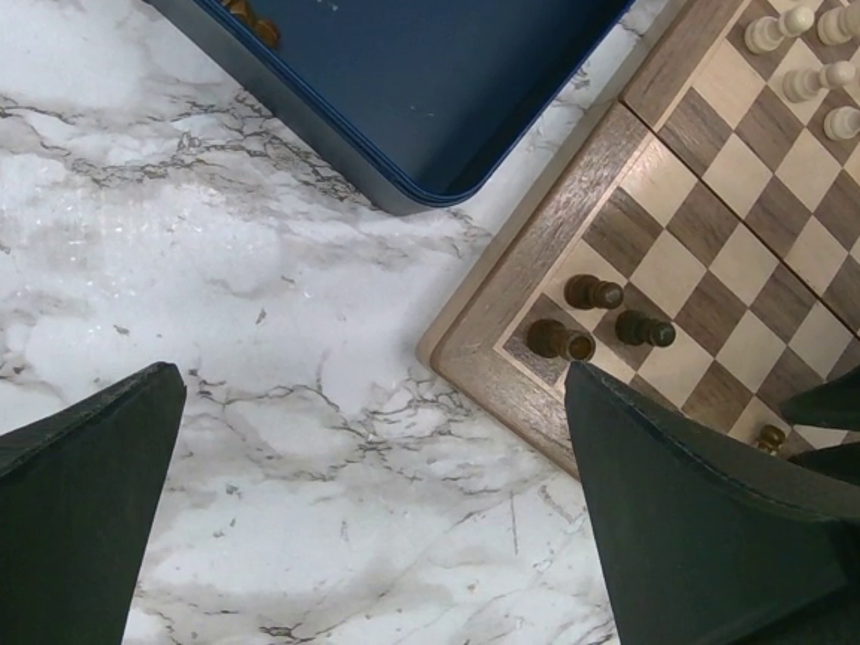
> How far must the arm move sideways so the gripper is aligned with the board near (x=786, y=175), in millimeters? Tell me briefly.
That's 193 mm to the right.
> How far apart are the fingertips and the blue box near (x=442, y=24), in millimeters? Tell me briefly.
Roughly 196 mm.
> Depth reading at the dark brown pawn near (x=557, y=342), in millimeters? Tell me briefly.
261 mm or so.
> What's the depth to the board near (x=786, y=175), in millimeters? Tell me briefly.
The camera is 309 mm from the board near (x=786, y=175).
> how much do we shift the wrist sideways to center the fingers on the dark brown pawn near (x=557, y=342)
[millimeters] Tell me briefly.
Looks like 70 mm to the right.
